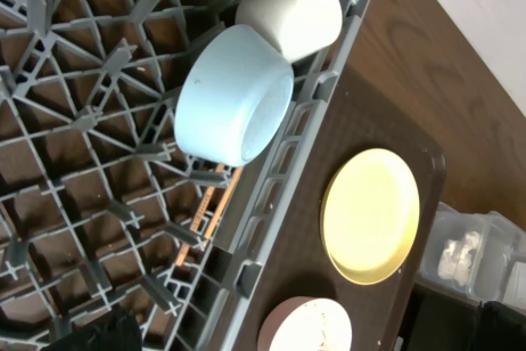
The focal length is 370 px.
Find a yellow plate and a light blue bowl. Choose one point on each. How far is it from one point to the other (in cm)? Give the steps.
Yellow plate: at (370, 209), depth ≈ 51.7 cm
Light blue bowl: at (233, 101), depth ≈ 26.3 cm
Difference across the image ≈ 16.7 cm
Depth difference = 51.7 - 26.3 = 25.4 cm
Distance = √(difference across the image² + depth difference²) = √(16.7² + 25.4²) = 30.4 cm
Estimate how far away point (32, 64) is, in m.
0.284
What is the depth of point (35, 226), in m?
0.297
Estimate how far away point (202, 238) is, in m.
0.365
